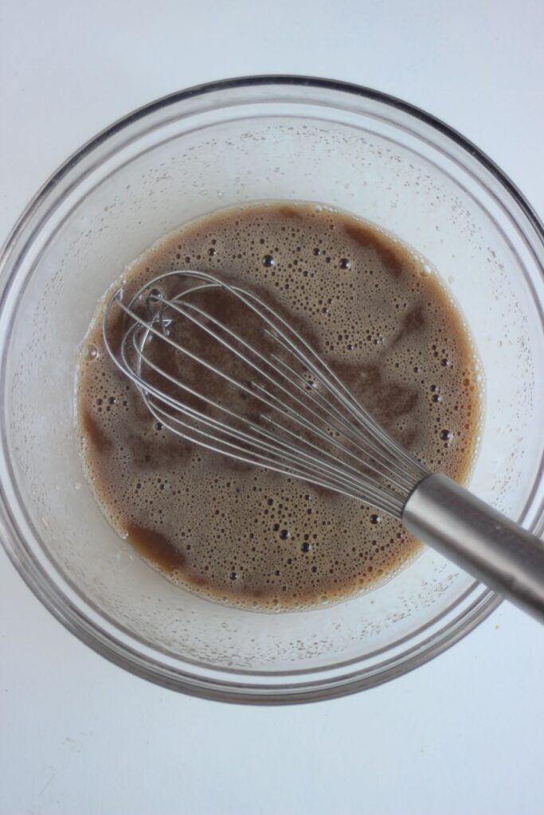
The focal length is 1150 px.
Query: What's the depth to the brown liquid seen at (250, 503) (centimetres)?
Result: 44.0 cm
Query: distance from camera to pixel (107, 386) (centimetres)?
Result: 45.4 cm
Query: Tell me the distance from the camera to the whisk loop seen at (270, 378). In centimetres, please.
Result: 42.0 cm
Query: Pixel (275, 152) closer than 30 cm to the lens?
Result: Nope
